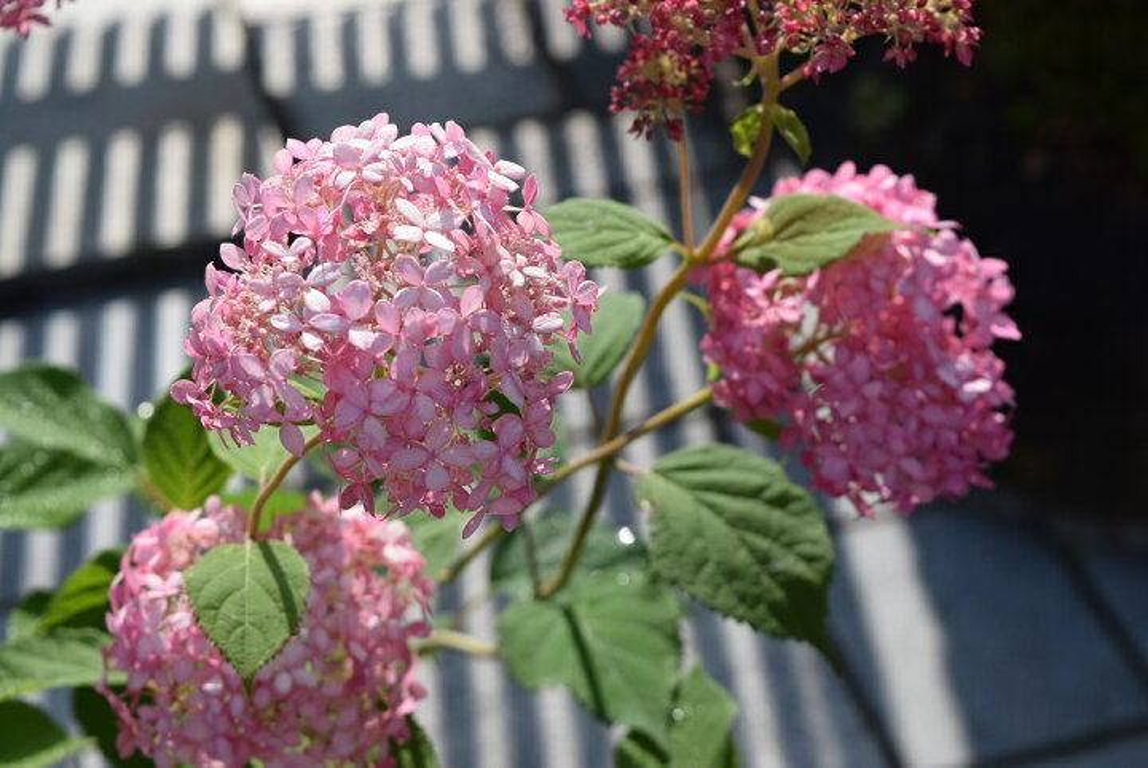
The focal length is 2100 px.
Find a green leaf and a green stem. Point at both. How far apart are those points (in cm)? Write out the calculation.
Green leaf: at (740, 539), depth ~ 64.3 cm
Green stem: at (657, 313), depth ~ 62.1 cm
Offset across the image ~ 7.4 cm
Depth offset = 64.3 - 62.1 = 2.2 cm
Straight-line distance = sqrt(offset across the image**2 + depth offset**2) = sqrt(7.4**2 + 2.2**2) = 7.7 cm
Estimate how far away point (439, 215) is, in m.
0.52
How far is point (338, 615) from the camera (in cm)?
59.9
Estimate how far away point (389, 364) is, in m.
0.51
